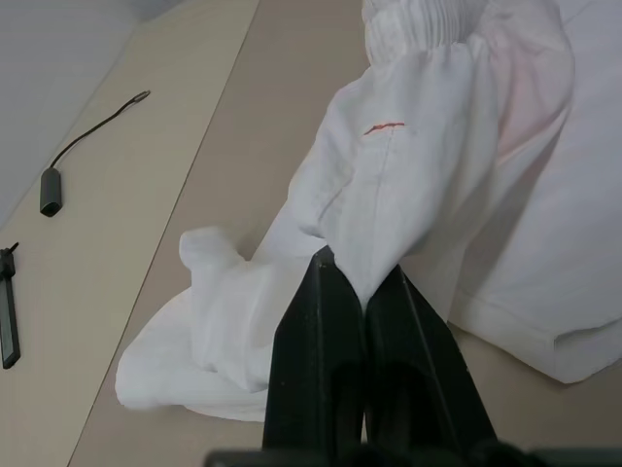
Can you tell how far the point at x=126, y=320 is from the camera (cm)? 32.9 centimetres
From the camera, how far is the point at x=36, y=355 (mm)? 377 millimetres
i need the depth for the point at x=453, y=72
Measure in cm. 10.8 centimetres
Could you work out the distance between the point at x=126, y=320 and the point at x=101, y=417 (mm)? 77 millimetres
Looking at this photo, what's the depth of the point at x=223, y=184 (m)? 0.366 metres
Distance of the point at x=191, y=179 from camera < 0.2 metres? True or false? false
